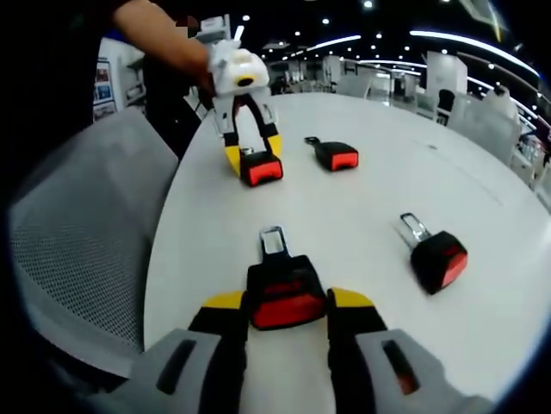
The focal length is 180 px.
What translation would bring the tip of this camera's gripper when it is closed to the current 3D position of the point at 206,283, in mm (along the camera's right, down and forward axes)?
(-69, 0, 13)

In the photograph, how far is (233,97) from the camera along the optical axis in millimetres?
229

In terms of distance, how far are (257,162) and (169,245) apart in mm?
153

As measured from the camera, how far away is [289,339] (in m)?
0.100

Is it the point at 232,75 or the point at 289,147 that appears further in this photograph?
the point at 289,147

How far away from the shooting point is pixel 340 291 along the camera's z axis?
0.327 ft

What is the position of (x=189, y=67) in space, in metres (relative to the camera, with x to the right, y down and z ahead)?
(-0.160, -0.250, 0.210)

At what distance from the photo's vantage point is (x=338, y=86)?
1487 mm

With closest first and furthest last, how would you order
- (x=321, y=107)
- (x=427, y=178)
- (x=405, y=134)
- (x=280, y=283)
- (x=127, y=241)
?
(x=280, y=283) < (x=127, y=241) < (x=427, y=178) < (x=405, y=134) < (x=321, y=107)

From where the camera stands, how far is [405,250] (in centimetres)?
14.1

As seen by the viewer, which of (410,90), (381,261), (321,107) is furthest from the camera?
(410,90)

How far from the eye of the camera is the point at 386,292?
11.5cm

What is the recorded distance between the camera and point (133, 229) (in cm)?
17.9

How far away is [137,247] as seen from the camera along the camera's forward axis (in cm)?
17.4

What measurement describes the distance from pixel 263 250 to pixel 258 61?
0.231m

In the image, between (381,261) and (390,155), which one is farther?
(390,155)

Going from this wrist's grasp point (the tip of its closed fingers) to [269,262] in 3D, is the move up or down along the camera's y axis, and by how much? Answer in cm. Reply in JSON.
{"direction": "up", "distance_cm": 2.4}

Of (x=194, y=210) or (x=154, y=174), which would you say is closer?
(x=194, y=210)

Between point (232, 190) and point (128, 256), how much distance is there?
16.7cm

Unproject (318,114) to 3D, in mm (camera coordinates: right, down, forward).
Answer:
(133, -359, 594)

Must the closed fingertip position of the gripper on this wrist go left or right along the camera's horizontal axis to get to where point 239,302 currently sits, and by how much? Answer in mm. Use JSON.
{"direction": "left", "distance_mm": 28}

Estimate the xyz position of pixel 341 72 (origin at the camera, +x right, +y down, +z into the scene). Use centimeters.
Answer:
(201.8, -474.3, 459.3)

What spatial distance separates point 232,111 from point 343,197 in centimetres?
20.2

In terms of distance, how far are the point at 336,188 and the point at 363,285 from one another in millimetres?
133

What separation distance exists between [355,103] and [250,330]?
1.164m

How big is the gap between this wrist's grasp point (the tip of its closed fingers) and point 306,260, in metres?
0.030

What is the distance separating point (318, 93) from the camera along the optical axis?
4.535ft
